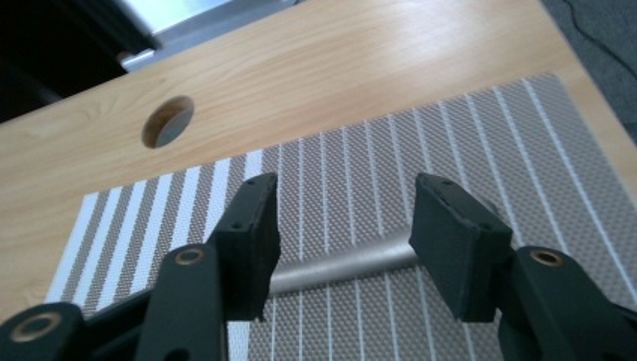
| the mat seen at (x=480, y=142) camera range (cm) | 14.7 |
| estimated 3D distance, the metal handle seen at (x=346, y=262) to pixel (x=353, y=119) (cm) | 8.0 |
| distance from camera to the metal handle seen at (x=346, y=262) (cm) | 13.9 |
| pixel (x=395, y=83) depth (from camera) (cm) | 18.2 |
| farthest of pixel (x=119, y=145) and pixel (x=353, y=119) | pixel (x=119, y=145) |
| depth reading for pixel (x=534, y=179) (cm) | 13.1 |
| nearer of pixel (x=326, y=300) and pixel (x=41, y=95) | pixel (x=326, y=300) |
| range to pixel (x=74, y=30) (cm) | 111.0 |
